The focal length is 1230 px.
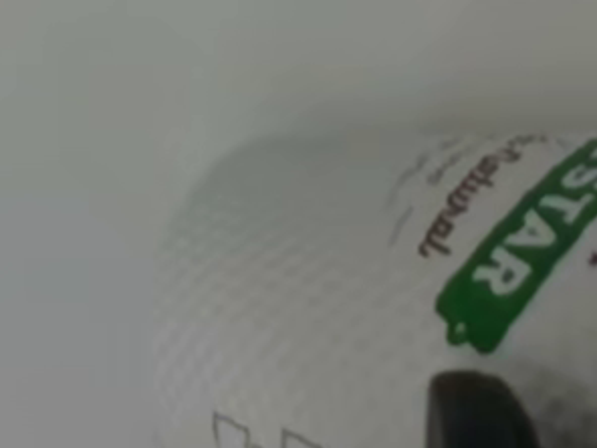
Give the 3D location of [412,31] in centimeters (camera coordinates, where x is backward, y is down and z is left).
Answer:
(-22.7, -3.6, -2.1)

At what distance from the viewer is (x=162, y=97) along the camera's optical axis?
257 millimetres

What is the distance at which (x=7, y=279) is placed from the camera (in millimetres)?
283

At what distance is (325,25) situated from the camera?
0.236m

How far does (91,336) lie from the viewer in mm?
272

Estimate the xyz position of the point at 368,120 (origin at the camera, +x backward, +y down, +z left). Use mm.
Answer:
(-233, -20, -13)

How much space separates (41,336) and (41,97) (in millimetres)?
54

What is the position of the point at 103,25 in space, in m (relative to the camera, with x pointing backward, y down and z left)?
(-0.263, -0.043, 0.042)

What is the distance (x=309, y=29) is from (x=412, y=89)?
25 mm

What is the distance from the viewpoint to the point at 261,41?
0.244 meters

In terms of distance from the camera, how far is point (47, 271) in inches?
10.90

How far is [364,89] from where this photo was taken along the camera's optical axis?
0.233 metres

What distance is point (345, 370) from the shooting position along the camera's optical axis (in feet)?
0.492

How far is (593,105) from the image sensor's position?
0.694 feet
